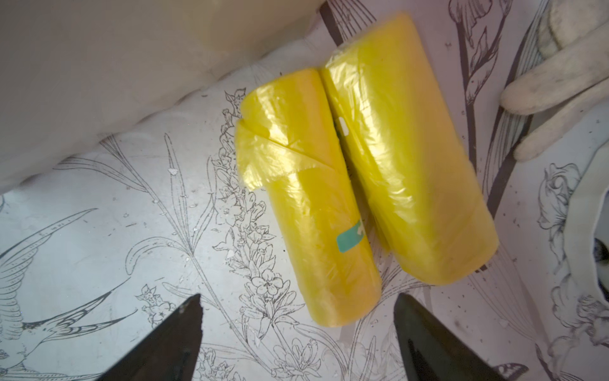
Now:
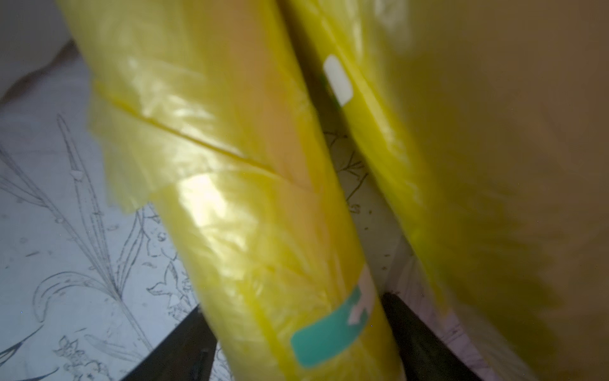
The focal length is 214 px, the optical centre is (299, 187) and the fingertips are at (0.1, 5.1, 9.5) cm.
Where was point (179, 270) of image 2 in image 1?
[236, 232]
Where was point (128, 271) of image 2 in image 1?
[200, 235]
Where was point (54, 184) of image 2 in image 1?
[155, 177]
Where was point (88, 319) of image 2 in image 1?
[166, 271]
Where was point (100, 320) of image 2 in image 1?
[175, 270]
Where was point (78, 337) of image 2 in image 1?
[156, 284]
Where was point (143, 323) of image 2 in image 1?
[207, 271]
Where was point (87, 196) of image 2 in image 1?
[178, 185]
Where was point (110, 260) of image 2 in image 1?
[189, 228]
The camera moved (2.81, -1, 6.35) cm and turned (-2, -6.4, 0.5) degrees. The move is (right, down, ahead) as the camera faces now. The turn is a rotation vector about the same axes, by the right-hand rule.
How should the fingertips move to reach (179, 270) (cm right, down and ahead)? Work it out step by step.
In image 1: (236, 232)
Lens distortion: small
With the camera's turn undone = (236, 232) rotated by (2, 6.4, -0.5) degrees = (262, 224)
Parallax in x = 262 − 179 = 83 px
Pixels from centre = 262 − 299 = -37 px
Depth = (focal length × move right − pixels from centre × move ahead) ÷ parallax = (214 × 2.81 − (-37) × 6.35) ÷ 83 = (601.34 − (-234.95)) ÷ 83 = 836.29 ÷ 83 = 10.1 cm
Right of the camera ≈ -5.6 cm
Down from the camera ≈ 3.6 cm
From the fingertips = (right, down, depth) − fingertips = (-5.6, 3.6, 10.1) − (0.1, 5.1, 9.5) = (-5.7, -1.5, 0.6) cm
Is that point where the fingertips would close? no
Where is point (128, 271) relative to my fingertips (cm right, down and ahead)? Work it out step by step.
In image 1: (200, 235)
Lens distortion: small
With the camera's turn undone = (200, 235) rotated by (2, 6.4, -0.5) degrees = (229, 226)
Parallax in x = 229 − 128 = 101 px
Pixels from centre = 229 − 299 = -70 px
Depth = (focal length × move right − pixels from centre × move ahead) ÷ parallax = (214 × 2.81 − (-70) × 6.35) ÷ 101 = (601.34 − (-444.5)) ÷ 101 = 1045.84 ÷ 101 = 10.4 cm
Right of the camera ≈ -8.3 cm
Down from the camera ≈ 3.8 cm
From the fingertips = (right, down, depth) − fingertips = (-8.3, 3.8, 10.4) − (0.1, 5.1, 9.5) = (-8.4, -1.3, 0.9) cm
Is that point where the fingertips would close? no
